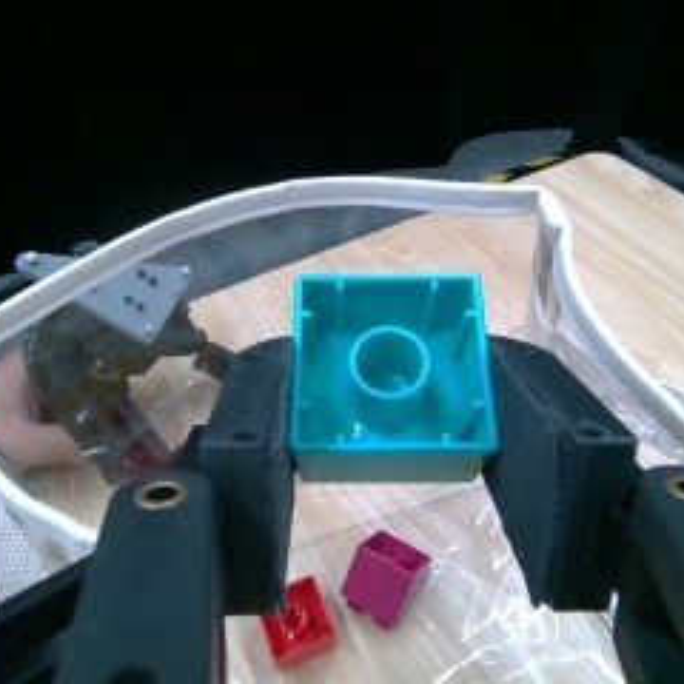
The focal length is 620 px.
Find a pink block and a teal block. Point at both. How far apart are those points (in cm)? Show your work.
Pink block: pixel (389, 565), depth ≈ 29.8 cm
Teal block: pixel (391, 406), depth ≈ 9.7 cm
Gap across the image ≈ 9.9 cm
Depth gap = 29.8 - 9.7 = 20.1 cm
Straight-line distance = √(gap across the image² + depth gap²) = √(9.9² + 20.1²) = 22.4 cm
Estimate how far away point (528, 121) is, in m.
1.573
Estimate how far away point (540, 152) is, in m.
1.567
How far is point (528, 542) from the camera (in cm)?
8.2
